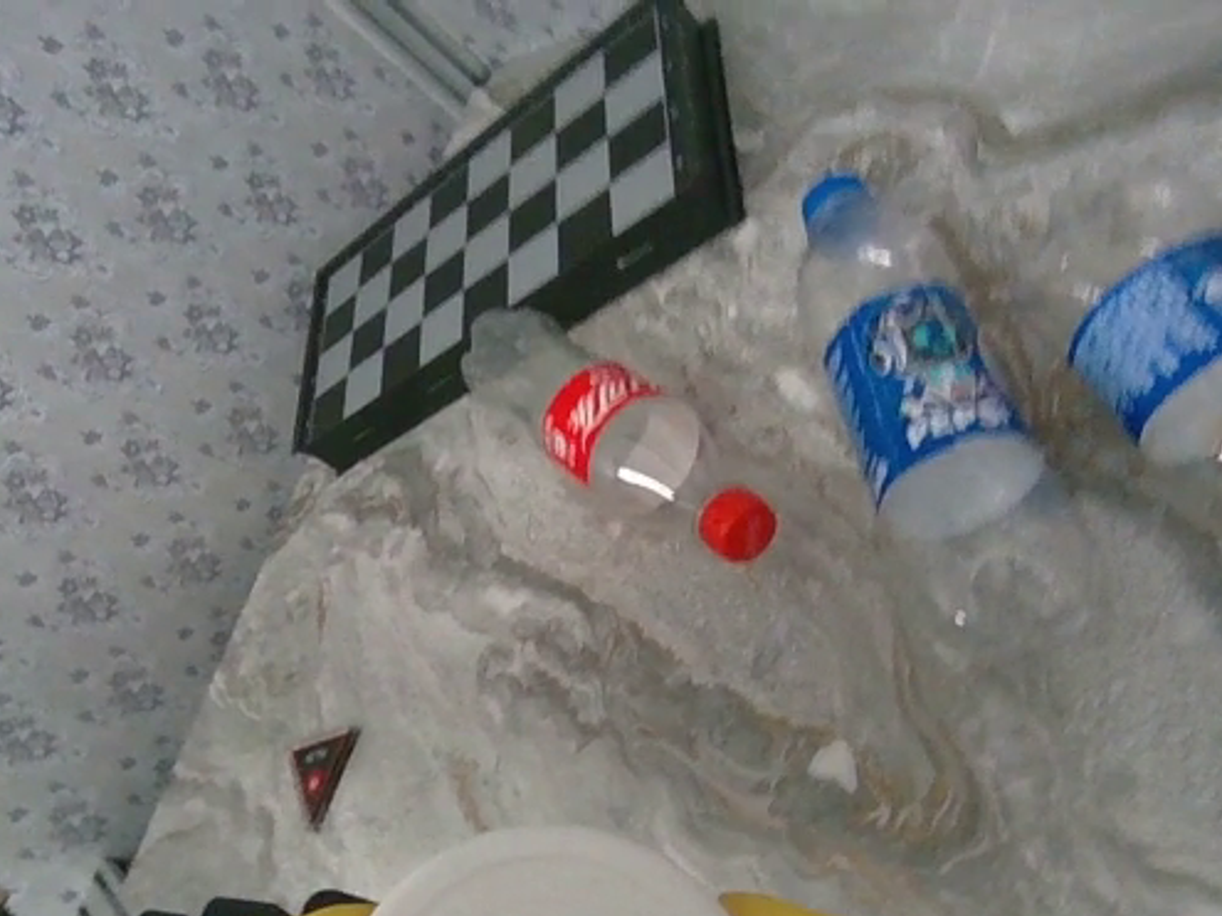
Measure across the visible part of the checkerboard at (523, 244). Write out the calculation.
Actual span ≈ 36.8 cm
Edges: (295, 431), (724, 82)
Apparent span = √((724 - 295)² + (431 - 82)²) = 553 px
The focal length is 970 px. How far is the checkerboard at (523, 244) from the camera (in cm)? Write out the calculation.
Distance = focal length × actual span / apparent span = 970 × 36.8 / 553 = 64.5 cm
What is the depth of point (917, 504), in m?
0.329
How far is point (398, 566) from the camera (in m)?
0.631
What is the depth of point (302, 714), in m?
0.651
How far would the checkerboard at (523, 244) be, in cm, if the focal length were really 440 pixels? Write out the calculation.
Distance = focal length × actual span / apparent span = 440 × 36.8 / 553 = 29.3 cm
